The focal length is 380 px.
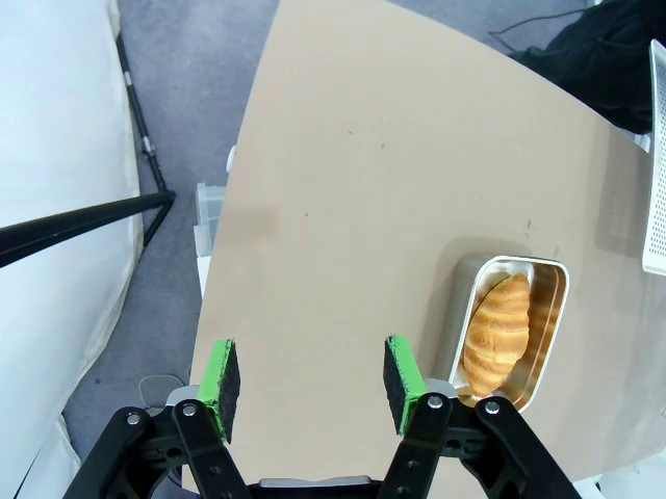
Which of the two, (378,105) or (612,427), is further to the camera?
(612,427)

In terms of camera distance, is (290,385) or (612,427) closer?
(290,385)

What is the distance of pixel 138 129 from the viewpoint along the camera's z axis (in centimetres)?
125.9

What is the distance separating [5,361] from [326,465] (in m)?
0.77

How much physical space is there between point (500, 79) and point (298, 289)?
0.32 metres

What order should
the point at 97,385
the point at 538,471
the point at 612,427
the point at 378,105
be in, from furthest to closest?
the point at 97,385 → the point at 612,427 → the point at 378,105 → the point at 538,471

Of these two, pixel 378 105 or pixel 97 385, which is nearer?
pixel 378 105

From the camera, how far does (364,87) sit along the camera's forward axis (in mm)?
337

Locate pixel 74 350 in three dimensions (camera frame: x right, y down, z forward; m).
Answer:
(-0.824, 0.307, 1.027)

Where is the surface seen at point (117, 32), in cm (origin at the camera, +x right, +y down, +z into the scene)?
(-84.9, -92.1, 118.4)

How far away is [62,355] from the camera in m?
0.94

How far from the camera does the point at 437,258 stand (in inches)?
14.90

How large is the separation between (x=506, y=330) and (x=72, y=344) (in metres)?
1.20

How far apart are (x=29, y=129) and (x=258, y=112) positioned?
728 mm

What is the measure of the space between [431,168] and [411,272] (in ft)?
0.35

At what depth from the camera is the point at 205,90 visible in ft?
4.17

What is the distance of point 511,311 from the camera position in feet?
1.19

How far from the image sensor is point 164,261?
1.35 meters

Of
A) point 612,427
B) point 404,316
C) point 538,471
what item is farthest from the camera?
point 612,427

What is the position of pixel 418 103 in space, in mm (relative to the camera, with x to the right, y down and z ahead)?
(94, -154, 347)

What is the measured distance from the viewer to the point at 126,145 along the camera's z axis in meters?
1.27

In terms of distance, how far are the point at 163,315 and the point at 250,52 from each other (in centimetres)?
106.8

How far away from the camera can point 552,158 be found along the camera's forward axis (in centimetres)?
38.0
